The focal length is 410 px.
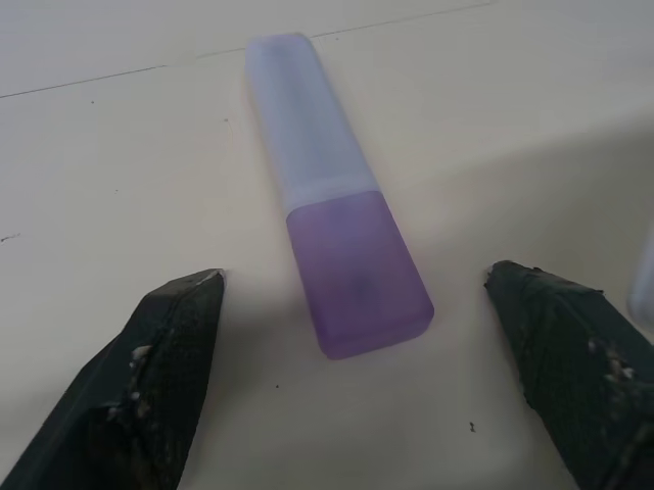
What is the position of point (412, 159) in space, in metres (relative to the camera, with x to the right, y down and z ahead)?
(0.026, -0.027, 0.125)

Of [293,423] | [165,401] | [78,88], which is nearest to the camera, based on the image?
[165,401]

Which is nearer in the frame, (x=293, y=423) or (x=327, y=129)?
(x=293, y=423)

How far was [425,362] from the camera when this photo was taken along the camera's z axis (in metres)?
0.09

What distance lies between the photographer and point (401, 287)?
87mm

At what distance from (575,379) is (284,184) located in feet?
0.24

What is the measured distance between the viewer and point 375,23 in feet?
0.56

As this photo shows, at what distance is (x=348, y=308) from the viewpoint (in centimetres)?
8.4

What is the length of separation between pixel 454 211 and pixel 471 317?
0.105ft

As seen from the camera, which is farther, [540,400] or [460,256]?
[460,256]

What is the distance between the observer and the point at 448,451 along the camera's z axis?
0.275 feet

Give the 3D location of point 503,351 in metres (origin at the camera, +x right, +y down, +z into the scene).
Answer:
(0.038, 0.023, 0.088)

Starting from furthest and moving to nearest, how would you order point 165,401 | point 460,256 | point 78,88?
point 78,88, point 460,256, point 165,401

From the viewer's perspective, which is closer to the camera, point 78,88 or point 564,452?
point 564,452

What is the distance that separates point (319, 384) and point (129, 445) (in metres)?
0.04

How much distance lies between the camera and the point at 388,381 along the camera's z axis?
9.2 cm

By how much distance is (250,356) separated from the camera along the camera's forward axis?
9.5 centimetres

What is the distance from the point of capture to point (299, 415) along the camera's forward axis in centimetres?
8.8

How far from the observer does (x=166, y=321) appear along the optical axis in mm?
69

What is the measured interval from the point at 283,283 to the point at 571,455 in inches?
2.73

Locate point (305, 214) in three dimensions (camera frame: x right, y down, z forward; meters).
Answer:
(-0.005, -0.008, 0.097)
